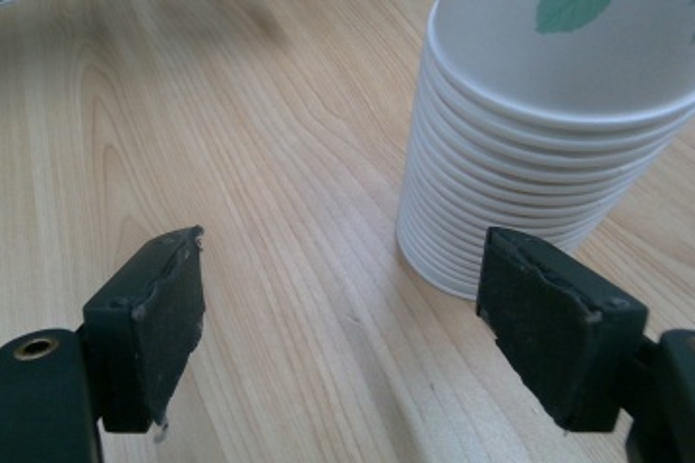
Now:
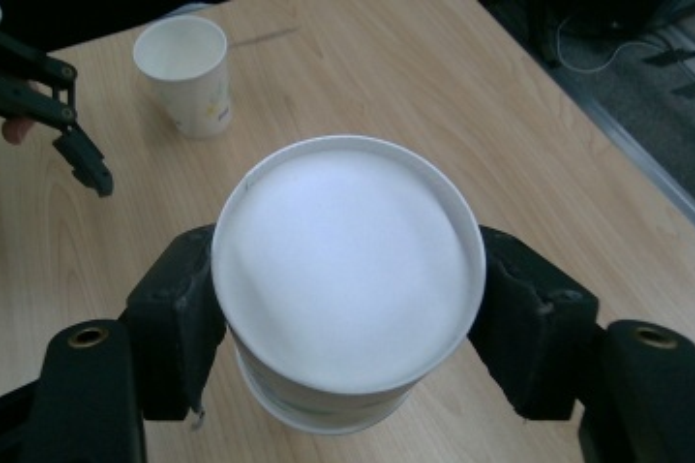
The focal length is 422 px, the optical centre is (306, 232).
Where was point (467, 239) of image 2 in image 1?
moved
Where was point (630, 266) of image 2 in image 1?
out of view
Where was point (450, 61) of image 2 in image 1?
out of view
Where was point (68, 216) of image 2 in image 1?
[105, 92]
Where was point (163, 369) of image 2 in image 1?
on the gripper
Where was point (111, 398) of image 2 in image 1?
on the gripper
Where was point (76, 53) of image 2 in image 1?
out of view
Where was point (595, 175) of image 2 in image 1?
out of view
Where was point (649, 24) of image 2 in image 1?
out of view
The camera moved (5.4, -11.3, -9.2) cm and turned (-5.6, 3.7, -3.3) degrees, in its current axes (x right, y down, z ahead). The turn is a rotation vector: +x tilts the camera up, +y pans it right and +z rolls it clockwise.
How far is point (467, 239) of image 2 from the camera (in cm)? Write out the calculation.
Same point in image 1: it moved, so can't triangulate
Estimated depth: about 8.5 cm
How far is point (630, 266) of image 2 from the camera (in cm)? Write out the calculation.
Same point in image 1: out of view, so can't triangulate
Estimated depth: about 32.3 cm
